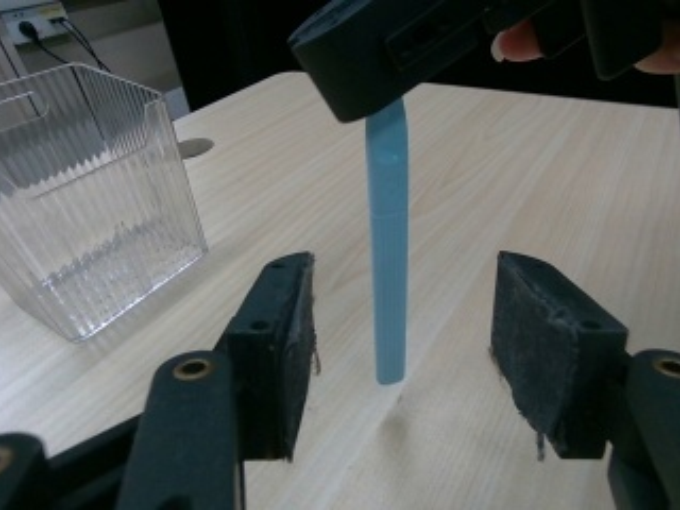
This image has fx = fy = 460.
<question>how far between the surface at (600, 368) and the surface at (421, 211)
Tell me briefly.</question>
<answer>Somewhere around 10.4 in.</answer>
<question>how far between the surface at (341, 164) and the surface at (387, 81)
Tell me briefly.</question>
<answer>Somewhere around 11.6 in.</answer>
<question>how far between the surface at (111, 194) and the surface at (638, 464)
Tell me briefly.</question>
<answer>Somewhere around 9.8 in.</answer>
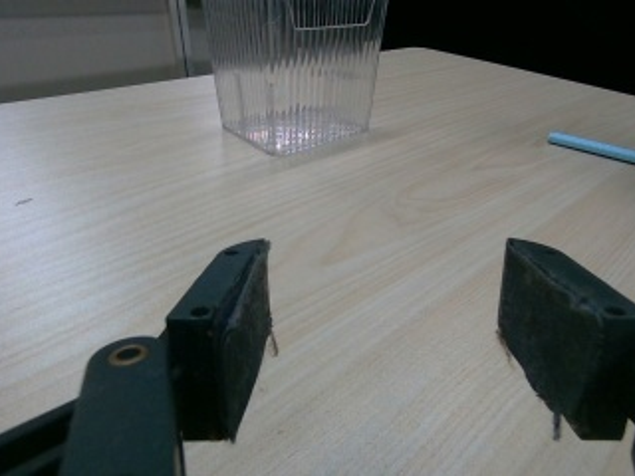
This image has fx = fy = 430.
<question>how far between the surface at (588, 191) and the surface at (201, 121)
Tell me briefly.</question>
<answer>Somewhere around 11.8 in.</answer>
<question>how far between the surface at (58, 68) and the surface at (381, 411)
Tell me briefly.</question>
<answer>Somewhere around 56.7 in.</answer>
<question>how far between the surface at (306, 342) and the surface at (564, 300)
Tell me briefly.</question>
<answer>Somewhere around 4.0 in.</answer>
